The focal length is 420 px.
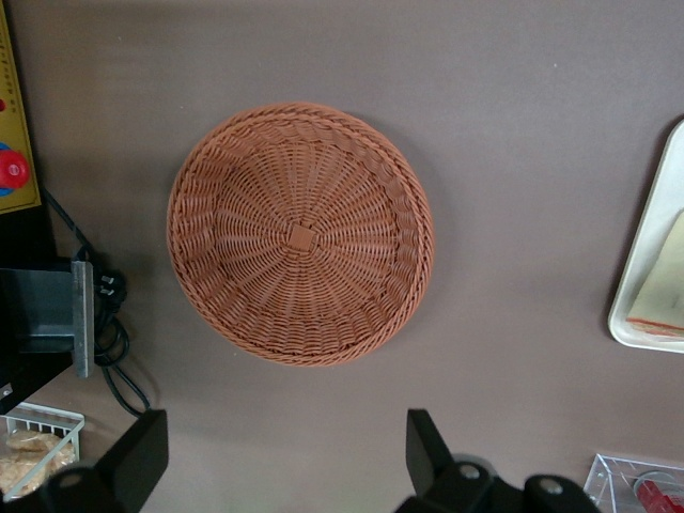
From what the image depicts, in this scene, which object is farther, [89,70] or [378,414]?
[378,414]

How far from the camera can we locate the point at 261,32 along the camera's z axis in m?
0.43

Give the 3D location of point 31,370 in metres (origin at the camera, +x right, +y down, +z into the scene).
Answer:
(-0.394, 0.136, 0.518)

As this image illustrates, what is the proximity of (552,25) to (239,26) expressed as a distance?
12.39 inches

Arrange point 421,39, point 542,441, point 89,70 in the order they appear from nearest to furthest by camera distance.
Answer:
1. point 421,39
2. point 89,70
3. point 542,441

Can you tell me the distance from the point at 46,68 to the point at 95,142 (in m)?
0.09

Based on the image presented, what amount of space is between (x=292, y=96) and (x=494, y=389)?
436 mm

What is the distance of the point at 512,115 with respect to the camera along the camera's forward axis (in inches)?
16.98

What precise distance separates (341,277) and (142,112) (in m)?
0.30

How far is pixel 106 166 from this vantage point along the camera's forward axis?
50.0 centimetres

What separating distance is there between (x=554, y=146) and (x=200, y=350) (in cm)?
50.4

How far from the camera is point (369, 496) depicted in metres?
0.62

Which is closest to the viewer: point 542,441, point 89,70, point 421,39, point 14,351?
point 421,39

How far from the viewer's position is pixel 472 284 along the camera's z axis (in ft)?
1.62

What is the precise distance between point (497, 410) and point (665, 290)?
244 mm

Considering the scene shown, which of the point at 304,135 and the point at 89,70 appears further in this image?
the point at 89,70

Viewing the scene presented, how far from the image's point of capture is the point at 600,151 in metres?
0.43

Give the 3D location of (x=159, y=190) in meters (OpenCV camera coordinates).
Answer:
(-0.225, -0.087, 0.502)

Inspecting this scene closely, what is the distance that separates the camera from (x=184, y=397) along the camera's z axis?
0.60 metres

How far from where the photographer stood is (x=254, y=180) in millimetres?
472

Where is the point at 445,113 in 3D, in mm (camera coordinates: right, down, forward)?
(106, -157, 438)

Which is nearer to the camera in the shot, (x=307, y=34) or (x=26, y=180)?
(x=307, y=34)

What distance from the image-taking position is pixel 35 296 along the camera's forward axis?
0.51m
